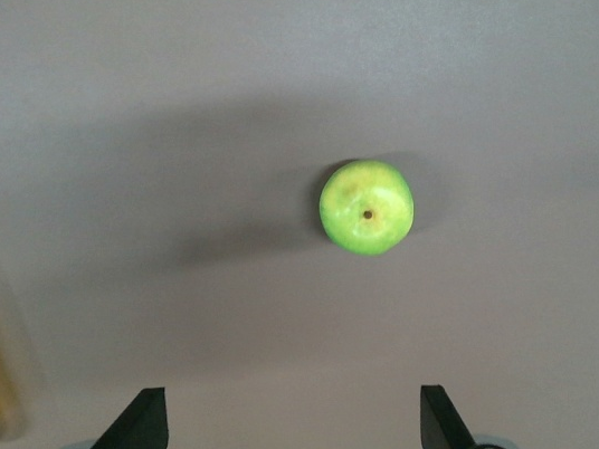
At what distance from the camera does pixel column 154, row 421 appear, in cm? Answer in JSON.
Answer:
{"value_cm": 14}
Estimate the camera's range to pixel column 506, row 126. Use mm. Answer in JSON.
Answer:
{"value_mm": 387}
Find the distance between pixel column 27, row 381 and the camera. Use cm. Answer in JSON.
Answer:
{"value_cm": 50}
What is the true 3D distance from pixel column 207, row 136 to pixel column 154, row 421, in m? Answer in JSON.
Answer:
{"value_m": 0.30}
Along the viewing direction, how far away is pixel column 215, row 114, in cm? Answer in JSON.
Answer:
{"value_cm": 39}
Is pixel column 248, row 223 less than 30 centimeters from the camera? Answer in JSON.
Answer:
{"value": false}
